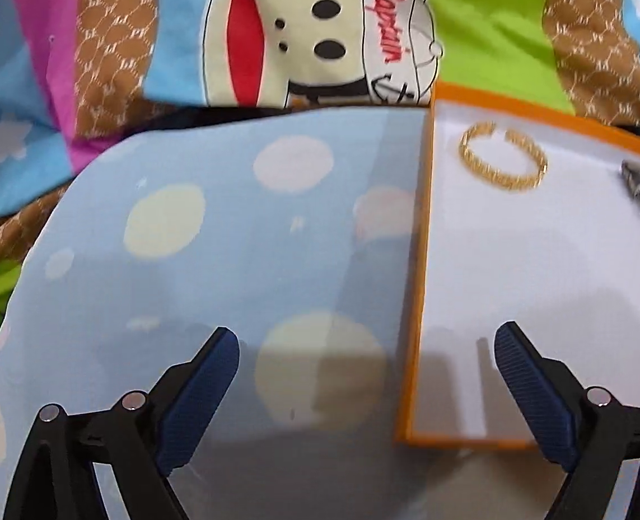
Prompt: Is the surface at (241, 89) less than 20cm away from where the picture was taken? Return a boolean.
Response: False

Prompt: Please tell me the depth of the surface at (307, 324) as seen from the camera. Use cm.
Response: About 13.8cm.

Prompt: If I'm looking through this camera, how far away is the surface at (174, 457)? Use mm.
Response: About 69mm.

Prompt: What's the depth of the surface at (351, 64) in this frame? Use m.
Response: About 0.240m.

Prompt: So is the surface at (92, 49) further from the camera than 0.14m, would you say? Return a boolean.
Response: True

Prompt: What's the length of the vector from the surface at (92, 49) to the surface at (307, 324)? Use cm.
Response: About 34.5cm.

